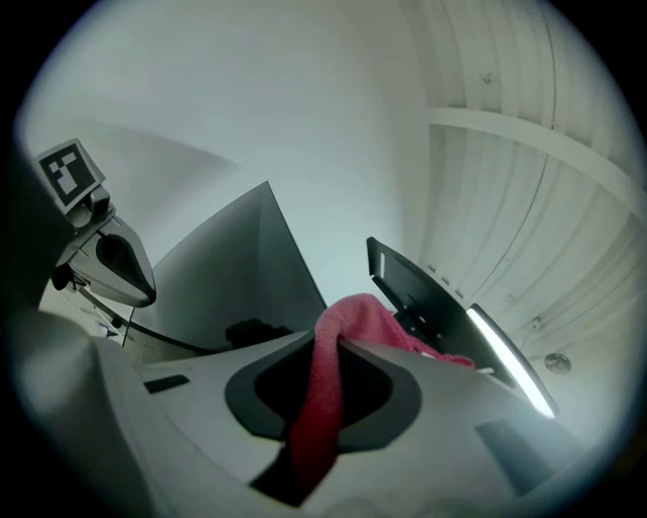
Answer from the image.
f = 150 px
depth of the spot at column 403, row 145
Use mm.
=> I'd say 756 mm.
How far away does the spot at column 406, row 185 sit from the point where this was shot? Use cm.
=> It's roughly 97.5 cm from the lens.
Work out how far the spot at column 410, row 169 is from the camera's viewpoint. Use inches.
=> It's roughly 35.1 in from the lens.
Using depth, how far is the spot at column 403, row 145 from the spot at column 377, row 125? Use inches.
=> Estimated: 9.5 in.
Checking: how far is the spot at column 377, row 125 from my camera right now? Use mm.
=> It's 636 mm away.
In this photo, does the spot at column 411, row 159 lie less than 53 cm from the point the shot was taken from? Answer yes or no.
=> No.
